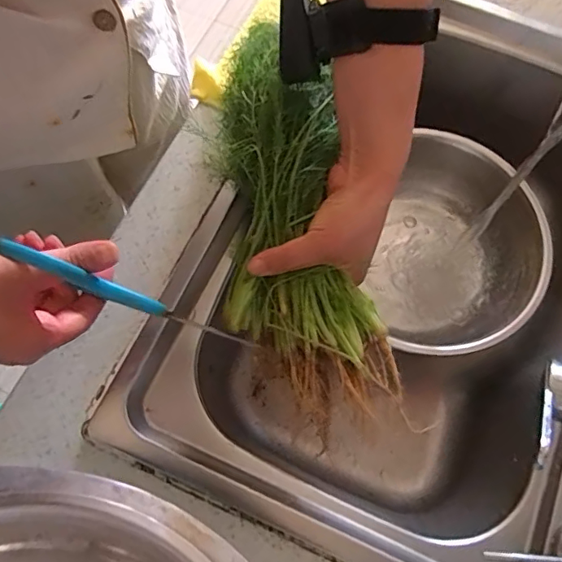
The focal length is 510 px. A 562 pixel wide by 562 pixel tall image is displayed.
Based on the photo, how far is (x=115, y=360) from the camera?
1.405 ft

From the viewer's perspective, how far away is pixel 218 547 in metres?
0.293

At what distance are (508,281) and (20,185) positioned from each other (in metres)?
0.518

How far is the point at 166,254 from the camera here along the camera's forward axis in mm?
459

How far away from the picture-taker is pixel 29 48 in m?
0.347

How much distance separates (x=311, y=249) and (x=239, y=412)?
0.271 meters

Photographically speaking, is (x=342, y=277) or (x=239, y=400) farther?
(x=239, y=400)

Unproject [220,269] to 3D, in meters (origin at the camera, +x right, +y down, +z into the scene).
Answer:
(-0.054, -0.011, 0.458)

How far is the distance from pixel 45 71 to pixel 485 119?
512mm

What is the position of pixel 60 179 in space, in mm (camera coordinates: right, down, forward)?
(-210, -98, 495)

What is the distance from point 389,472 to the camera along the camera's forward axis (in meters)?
0.555

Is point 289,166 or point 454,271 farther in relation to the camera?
point 454,271

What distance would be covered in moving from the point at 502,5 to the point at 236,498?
575 mm

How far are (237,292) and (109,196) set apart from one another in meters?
0.270

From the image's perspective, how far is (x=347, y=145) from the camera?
0.381 metres

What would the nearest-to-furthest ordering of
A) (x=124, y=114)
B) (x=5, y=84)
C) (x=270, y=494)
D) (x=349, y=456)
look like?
1. (x=5, y=84)
2. (x=270, y=494)
3. (x=124, y=114)
4. (x=349, y=456)

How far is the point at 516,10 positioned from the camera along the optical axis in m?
0.555

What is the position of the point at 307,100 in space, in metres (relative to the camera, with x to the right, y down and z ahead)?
(0.023, -0.147, 0.410)

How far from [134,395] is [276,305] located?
0.138m

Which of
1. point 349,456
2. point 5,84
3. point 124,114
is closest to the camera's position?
point 5,84

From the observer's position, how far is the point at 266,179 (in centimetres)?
39.7

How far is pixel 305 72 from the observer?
0.386 m

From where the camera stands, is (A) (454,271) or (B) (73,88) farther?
(A) (454,271)
